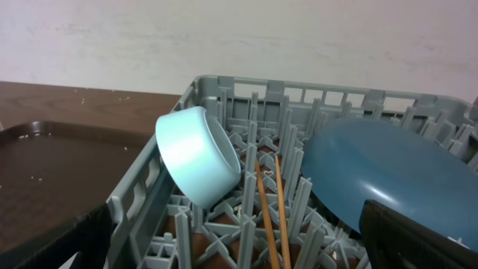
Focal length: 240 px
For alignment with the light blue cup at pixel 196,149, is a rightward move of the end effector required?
No
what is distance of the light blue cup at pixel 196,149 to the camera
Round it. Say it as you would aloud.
Twenty-three centimetres
